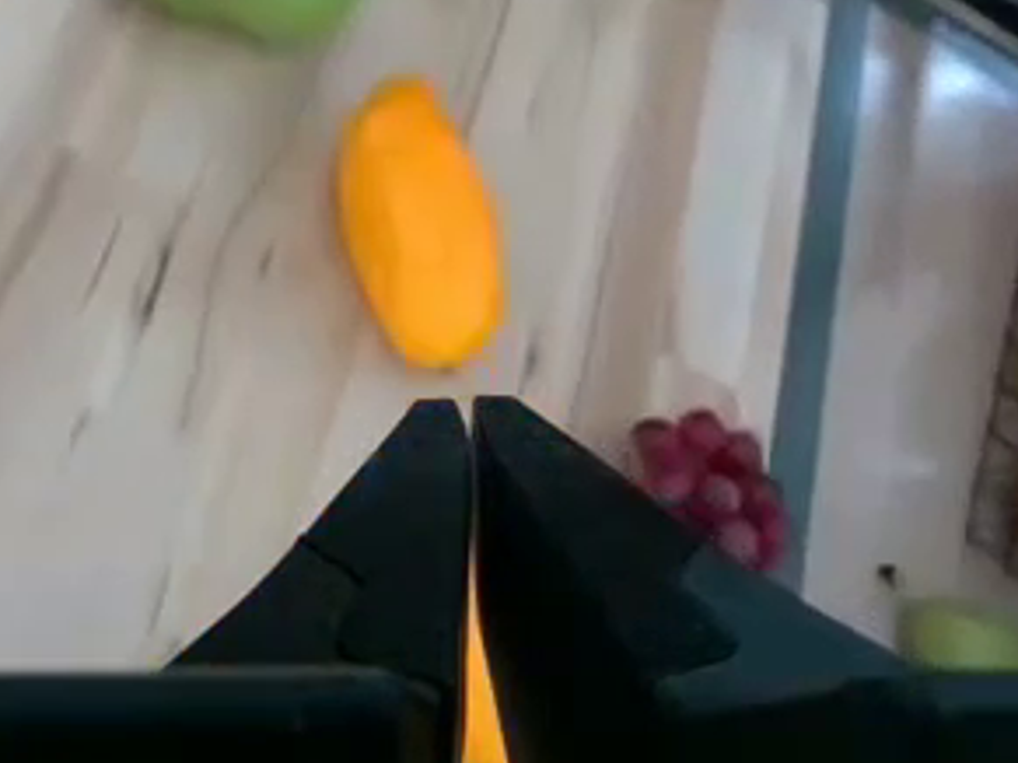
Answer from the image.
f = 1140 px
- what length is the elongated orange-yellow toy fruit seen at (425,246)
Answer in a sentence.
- The actual length of the elongated orange-yellow toy fruit seen at (425,246) is close to 11 centimeters.
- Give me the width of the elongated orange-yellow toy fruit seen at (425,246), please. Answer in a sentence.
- Edge to edge, the elongated orange-yellow toy fruit seen at (425,246) spans 6 centimeters.
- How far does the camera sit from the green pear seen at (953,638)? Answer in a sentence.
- Looking through the camera, the green pear seen at (953,638) is about 47 centimeters away.
